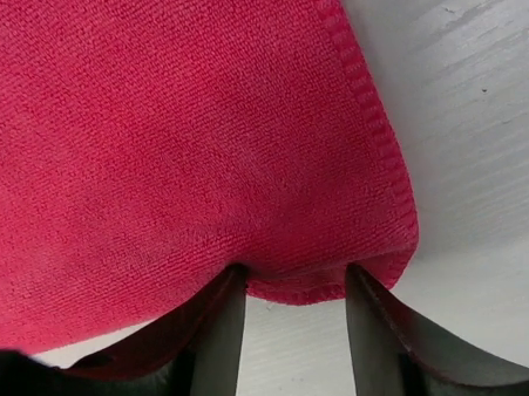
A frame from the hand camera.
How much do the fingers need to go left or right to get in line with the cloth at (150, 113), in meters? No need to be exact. left: 0.04
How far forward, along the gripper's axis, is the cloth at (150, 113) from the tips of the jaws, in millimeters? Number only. 16
